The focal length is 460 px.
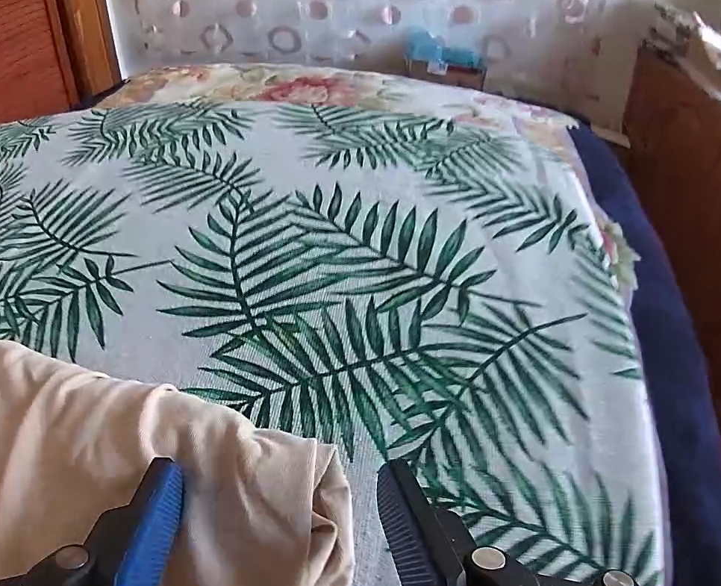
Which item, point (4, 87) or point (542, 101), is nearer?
point (4, 87)

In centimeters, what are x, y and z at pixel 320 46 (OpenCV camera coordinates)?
(-13.0, -108.3, 183.7)

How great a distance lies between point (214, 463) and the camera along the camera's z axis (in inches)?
4.31

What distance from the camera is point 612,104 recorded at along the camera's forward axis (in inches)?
68.02

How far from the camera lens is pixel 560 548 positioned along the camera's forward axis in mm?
125

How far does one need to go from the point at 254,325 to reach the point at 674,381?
1.588 feet

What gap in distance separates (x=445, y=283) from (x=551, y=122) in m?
1.159

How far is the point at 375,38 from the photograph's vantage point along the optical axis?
70.38 inches

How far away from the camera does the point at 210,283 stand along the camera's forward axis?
7.86 inches

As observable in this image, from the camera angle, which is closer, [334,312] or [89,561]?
[89,561]

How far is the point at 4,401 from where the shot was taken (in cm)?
11.7

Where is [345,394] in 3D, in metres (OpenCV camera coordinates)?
(-0.005, 0.036, 0.163)

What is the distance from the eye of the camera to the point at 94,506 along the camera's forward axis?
0.327 ft

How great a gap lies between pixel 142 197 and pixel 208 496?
203 millimetres

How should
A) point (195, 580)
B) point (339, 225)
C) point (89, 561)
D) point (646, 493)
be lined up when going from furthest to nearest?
point (339, 225)
point (646, 493)
point (195, 580)
point (89, 561)

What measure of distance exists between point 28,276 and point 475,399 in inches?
8.66

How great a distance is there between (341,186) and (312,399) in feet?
0.475

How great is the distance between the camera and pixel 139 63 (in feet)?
6.363

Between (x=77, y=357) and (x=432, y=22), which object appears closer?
(x=77, y=357)

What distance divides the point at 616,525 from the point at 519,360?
3.01 inches

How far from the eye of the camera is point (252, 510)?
0.102m

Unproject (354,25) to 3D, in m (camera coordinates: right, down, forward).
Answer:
(0.020, -1.145, 1.763)

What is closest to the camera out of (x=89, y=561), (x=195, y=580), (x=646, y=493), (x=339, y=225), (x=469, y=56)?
(x=89, y=561)
